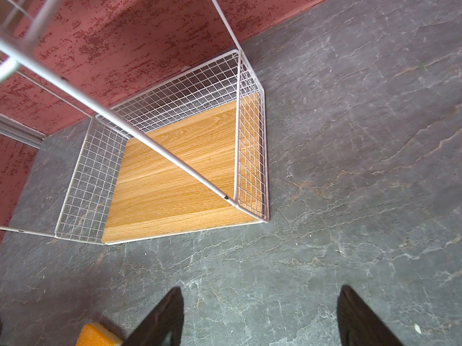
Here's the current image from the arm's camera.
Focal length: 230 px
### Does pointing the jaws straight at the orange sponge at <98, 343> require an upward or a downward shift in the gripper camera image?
down

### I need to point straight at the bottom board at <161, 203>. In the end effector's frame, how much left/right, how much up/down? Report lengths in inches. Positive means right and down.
[-5.7, 4.4]

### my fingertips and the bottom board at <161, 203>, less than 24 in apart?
Yes

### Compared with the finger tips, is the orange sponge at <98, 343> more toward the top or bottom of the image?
Bottom

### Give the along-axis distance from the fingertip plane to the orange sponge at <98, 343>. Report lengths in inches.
4.4

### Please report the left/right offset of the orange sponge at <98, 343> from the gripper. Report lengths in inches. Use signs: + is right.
-8.2

